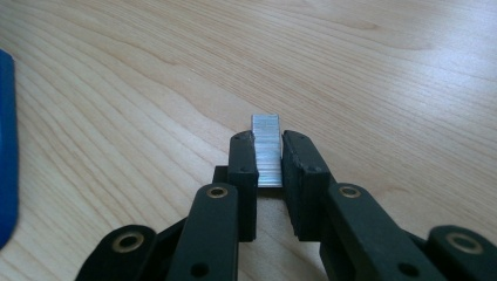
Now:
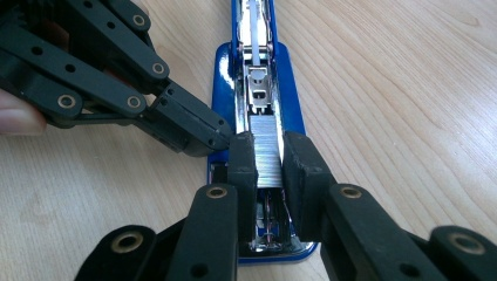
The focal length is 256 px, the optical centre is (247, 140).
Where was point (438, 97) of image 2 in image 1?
[174, 40]
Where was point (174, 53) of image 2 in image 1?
out of view
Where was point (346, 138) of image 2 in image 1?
[70, 109]
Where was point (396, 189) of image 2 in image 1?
[121, 136]
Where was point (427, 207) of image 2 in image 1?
[154, 141]
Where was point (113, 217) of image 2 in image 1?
out of view
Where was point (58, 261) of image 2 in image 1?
out of view
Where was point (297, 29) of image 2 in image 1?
[32, 33]
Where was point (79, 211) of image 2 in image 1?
out of view
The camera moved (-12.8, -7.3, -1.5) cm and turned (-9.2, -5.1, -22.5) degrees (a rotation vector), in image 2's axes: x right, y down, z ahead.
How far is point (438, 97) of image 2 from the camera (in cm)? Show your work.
Same point in image 1: (174, 40)
Lens distortion: small
Corrected for the turn = (174, 40) rotated by (9.2, 5.1, 22.5) degrees = (247, -26)
Disparity in x = 247 - 438 = -191 px
Pixels from centre = 247 - 247 = 0 px
Depth = (focal length * move right - pixels from centre * move ahead) / disparity = (256 * (-12.8) - 0 * (-1.5)) / (-191) = (-3276.8 - 0) / (-191) = -3276.8 / (-191) = 17.2 cm
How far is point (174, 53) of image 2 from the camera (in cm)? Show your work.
Same point in image 1: out of view, so can't triangulate
Depth by eye ≈ 17.7 cm
